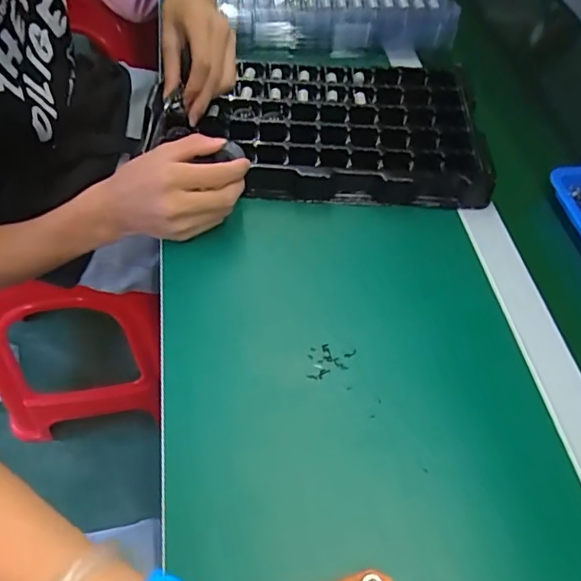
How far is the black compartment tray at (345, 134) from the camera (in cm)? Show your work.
Opposite edges: (196, 130), (487, 145)
Physical size: about 32.3 cm
Size in pixels = sqrt((487 - 196)^2 + (145 - 130)^2) = 291 px
Focal length: about 540 px
Depth = focal length * physical size / size in pixels = 540 * 32.3 / 291 = 59.9 cm
